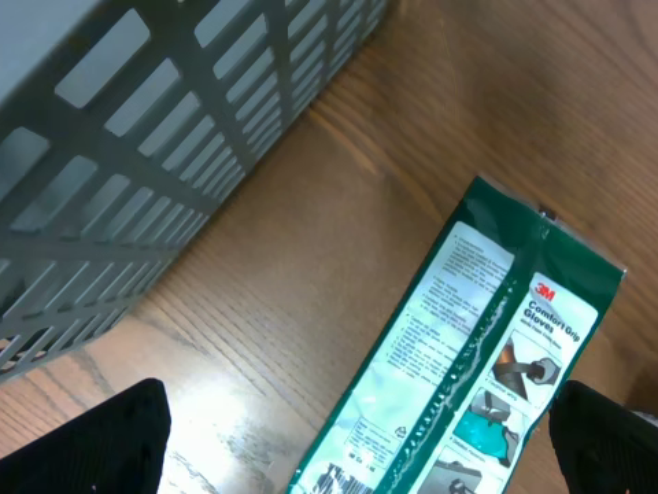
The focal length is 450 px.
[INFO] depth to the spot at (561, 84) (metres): 0.350
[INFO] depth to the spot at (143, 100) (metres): 0.131
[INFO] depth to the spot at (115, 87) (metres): 0.115
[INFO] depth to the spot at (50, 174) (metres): 0.119
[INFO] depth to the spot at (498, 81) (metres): 0.351
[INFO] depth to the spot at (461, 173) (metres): 0.344
